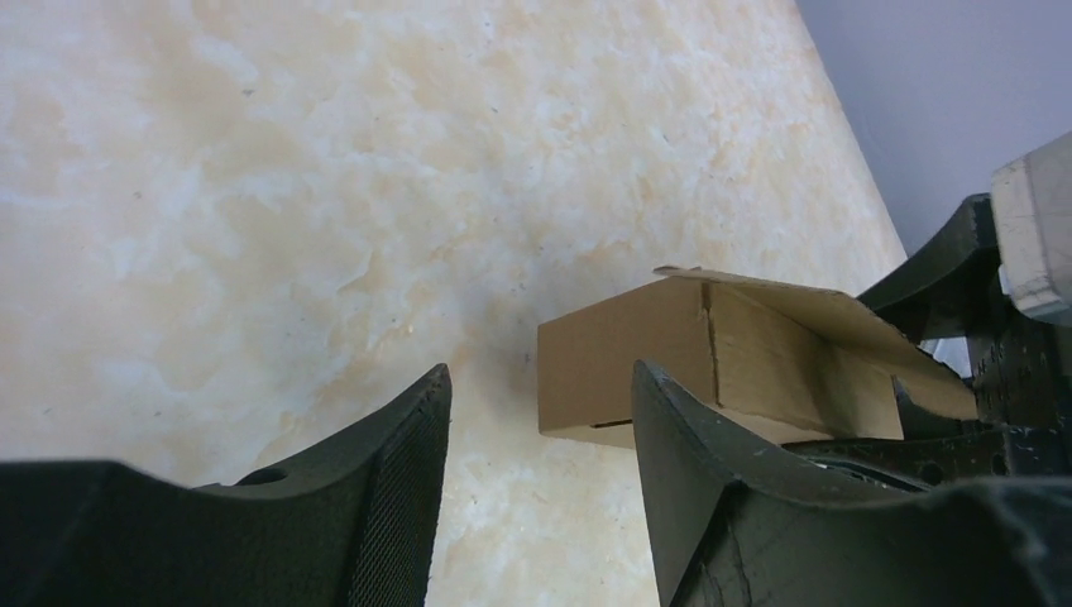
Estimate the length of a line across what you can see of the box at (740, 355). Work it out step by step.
Physical size ≈ 15.4 cm
Edges: (538, 360), (921, 351)
Apparent size = √((921 − 538)² + (360 − 351)²) = 383 px
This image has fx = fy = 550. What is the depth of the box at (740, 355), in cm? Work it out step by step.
Depth = focal length × physical size / apparent size = 550 × 15.4 / 383 = 22.1 cm
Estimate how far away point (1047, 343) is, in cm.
16.1
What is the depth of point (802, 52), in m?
0.622
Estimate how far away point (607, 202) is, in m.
0.357
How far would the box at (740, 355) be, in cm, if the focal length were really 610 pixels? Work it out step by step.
Depth = focal length × physical size / apparent size = 610 × 15.4 / 383 = 24.5 cm
